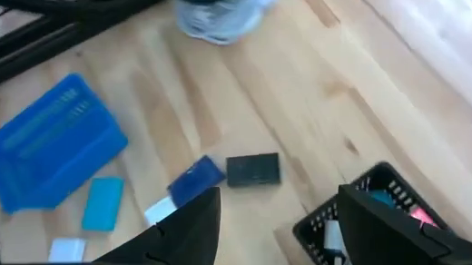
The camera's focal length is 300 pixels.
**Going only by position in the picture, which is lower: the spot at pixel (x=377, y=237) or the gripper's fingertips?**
The spot at pixel (x=377, y=237).

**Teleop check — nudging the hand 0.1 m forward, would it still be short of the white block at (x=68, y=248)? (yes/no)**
Yes.

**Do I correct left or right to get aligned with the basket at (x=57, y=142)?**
Left.

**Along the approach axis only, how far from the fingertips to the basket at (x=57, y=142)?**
Approx. 0.294 m.

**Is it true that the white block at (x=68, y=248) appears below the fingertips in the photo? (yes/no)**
Yes.

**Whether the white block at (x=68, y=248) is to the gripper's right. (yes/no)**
No.

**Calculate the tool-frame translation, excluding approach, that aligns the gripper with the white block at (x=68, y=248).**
0.231 m to the left and 0.166 m down.

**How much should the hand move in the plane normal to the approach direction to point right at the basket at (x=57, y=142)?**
0.292 m to the left and 0.073 m down.

